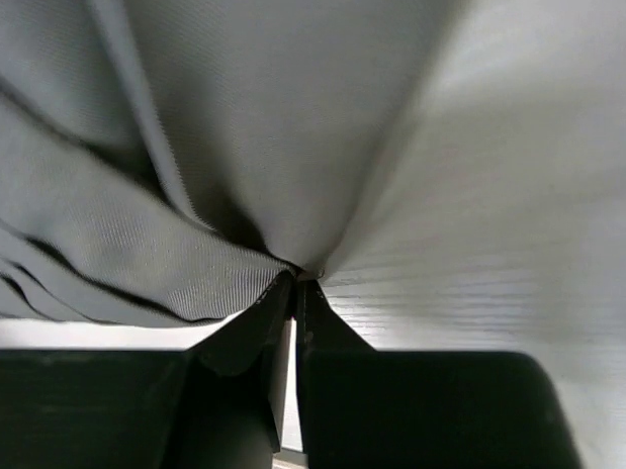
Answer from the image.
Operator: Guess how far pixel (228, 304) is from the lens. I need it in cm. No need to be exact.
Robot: Roughly 18 centimeters.
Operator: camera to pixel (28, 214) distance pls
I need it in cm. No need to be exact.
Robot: Pixel (28, 214) sits about 19 centimeters away.
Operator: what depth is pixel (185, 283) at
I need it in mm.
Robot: Depth: 180 millimeters.
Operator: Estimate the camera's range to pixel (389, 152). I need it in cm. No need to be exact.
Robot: Pixel (389, 152) sits about 10 centimeters away.
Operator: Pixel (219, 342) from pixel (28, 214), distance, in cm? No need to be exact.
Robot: Estimated: 16 centimeters.
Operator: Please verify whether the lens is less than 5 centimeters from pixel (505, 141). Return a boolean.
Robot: false
